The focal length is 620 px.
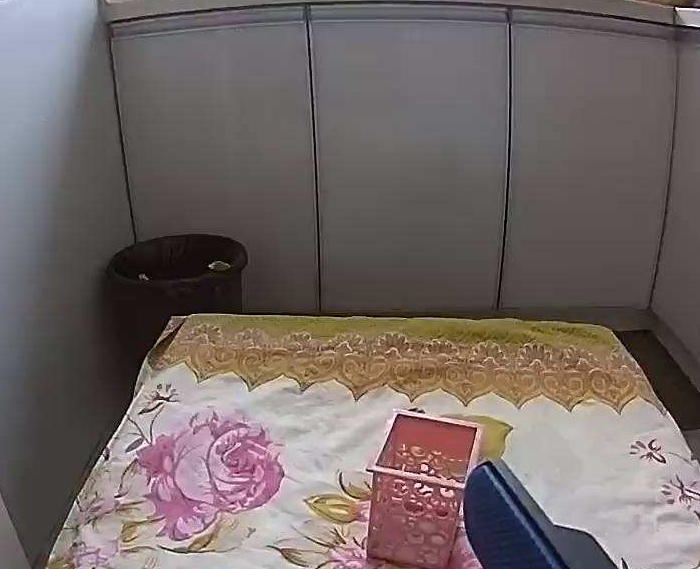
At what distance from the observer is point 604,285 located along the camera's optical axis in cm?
136.8

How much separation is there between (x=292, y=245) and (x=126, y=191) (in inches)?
14.52

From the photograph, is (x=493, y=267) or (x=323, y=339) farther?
(x=493, y=267)

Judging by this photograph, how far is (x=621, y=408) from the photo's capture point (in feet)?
2.138

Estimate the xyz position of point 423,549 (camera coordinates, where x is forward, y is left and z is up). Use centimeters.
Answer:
(45.3, -6.5, -20.5)

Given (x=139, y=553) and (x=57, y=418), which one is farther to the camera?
(x=57, y=418)

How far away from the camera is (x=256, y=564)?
459 millimetres

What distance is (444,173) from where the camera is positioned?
4.091 feet

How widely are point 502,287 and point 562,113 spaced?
403 mm

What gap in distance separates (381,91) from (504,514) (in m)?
1.152

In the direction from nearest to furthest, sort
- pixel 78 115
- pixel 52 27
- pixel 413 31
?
pixel 52 27
pixel 78 115
pixel 413 31

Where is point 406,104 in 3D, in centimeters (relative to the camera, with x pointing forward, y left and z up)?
(118.7, -12.0, 35.2)

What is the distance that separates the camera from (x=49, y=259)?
0.871m

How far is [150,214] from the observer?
126.0 cm

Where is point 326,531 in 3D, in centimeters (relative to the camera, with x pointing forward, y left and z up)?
(49.8, 1.4, -20.9)

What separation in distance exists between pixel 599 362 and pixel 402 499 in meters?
0.407

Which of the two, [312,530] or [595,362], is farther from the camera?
[595,362]

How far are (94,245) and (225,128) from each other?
1.159 feet

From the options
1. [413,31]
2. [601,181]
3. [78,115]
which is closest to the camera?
[78,115]

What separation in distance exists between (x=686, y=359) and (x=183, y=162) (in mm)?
1183

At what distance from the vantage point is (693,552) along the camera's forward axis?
0.453 metres

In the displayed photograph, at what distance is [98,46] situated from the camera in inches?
41.76

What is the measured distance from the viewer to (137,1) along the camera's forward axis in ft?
3.505
